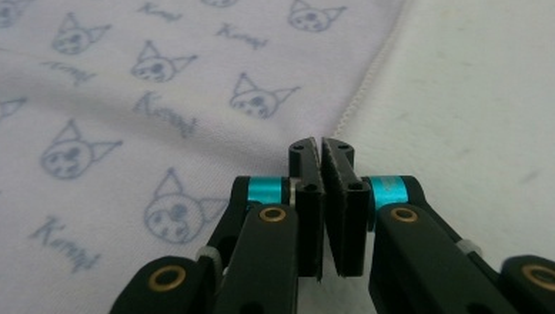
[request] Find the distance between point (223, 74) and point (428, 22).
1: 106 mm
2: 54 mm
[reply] 1
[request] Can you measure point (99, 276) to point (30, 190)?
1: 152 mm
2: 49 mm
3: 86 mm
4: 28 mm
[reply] 2
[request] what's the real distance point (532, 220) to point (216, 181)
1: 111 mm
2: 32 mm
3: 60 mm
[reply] 1
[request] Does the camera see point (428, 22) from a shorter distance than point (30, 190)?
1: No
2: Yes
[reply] 1
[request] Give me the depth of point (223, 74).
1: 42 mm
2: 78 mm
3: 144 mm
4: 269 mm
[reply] 3
